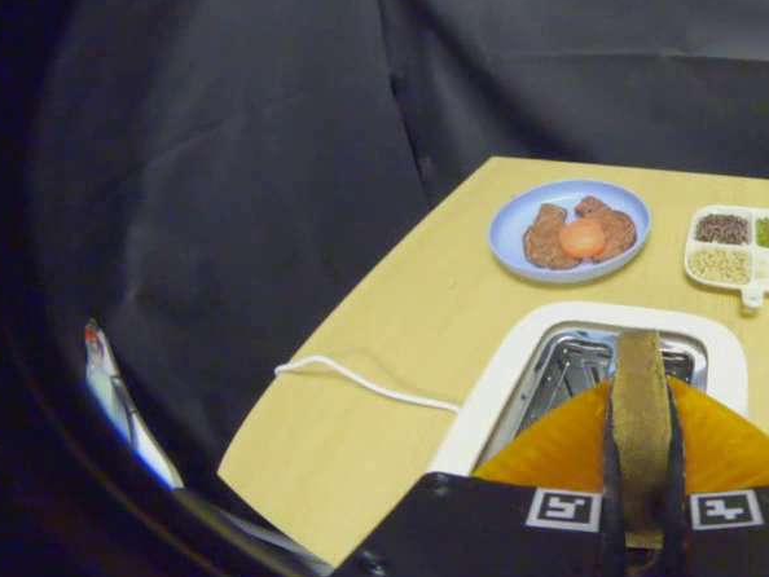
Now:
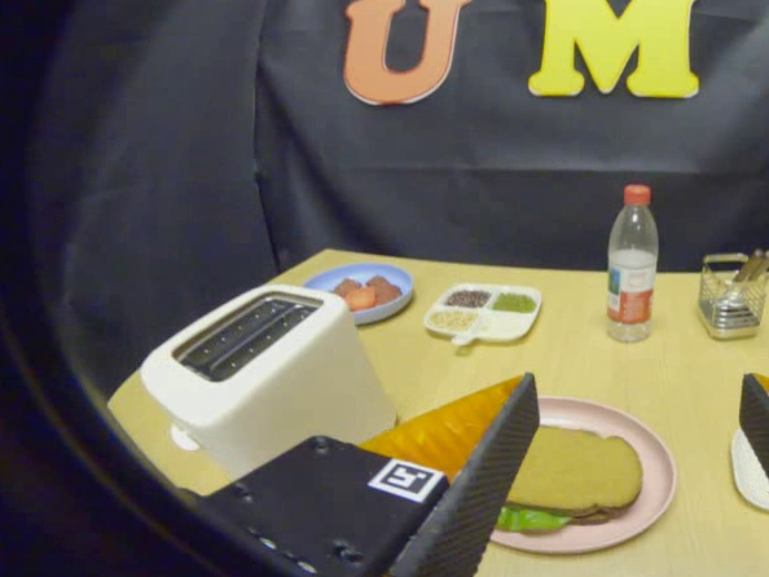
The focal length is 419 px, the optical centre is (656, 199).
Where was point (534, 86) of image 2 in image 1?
out of view
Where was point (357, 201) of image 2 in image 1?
[528, 95]
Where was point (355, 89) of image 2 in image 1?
out of view
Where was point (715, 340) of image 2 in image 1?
out of view
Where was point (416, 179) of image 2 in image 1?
[618, 71]
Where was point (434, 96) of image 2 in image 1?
out of view
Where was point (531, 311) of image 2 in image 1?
out of view
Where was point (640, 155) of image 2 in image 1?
out of view
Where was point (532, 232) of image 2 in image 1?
[764, 136]
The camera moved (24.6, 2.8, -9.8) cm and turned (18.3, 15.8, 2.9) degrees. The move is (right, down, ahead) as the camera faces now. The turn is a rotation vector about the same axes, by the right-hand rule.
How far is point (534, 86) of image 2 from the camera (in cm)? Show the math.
In image 1: out of view, so can't triangulate
Depth by eye ≈ 81.5 cm
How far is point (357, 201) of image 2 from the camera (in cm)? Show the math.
In image 1: (528, 95)
Lens distortion: too large to triangulate
Depth by eye ≈ 75.2 cm
